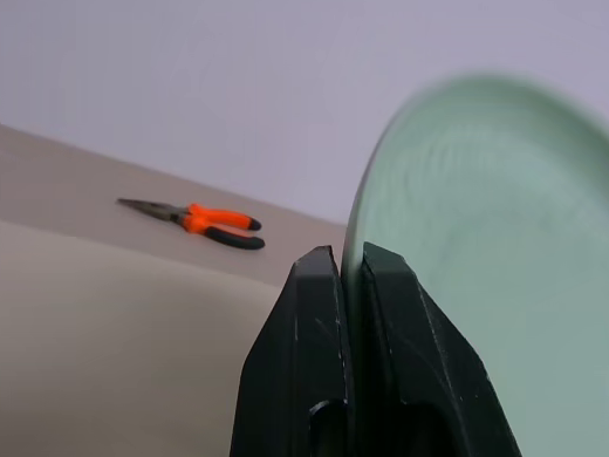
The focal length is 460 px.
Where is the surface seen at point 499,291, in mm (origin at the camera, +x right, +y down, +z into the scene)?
(61, 20, 146)

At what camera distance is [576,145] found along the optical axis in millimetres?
169

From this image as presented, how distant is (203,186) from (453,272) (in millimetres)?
508

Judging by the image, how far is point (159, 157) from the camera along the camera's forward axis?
59.0 centimetres

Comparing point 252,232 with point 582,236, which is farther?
point 252,232

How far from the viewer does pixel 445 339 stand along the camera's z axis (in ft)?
0.226

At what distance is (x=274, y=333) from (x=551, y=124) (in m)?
0.141

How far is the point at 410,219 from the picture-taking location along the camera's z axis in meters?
0.131

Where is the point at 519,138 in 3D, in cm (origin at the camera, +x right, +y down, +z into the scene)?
(7.9, -3.3, 17.0)

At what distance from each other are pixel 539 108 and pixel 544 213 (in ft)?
0.126

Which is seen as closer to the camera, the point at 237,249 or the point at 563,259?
the point at 563,259

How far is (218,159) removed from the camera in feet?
1.982

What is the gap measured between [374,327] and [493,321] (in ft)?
0.274

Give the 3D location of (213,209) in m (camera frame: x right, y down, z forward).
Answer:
(-0.104, -0.022, 0.530)

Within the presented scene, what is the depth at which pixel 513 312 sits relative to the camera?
146mm

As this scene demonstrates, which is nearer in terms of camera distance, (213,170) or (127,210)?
(127,210)

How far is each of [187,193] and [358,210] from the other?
489 mm

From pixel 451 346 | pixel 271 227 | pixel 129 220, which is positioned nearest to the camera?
pixel 451 346

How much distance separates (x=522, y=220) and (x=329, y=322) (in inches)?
4.79

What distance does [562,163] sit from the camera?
17.9cm

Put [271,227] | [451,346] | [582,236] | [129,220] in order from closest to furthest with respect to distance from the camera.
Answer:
[451,346], [582,236], [129,220], [271,227]

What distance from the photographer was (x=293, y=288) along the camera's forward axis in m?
0.075

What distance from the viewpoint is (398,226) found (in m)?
0.127
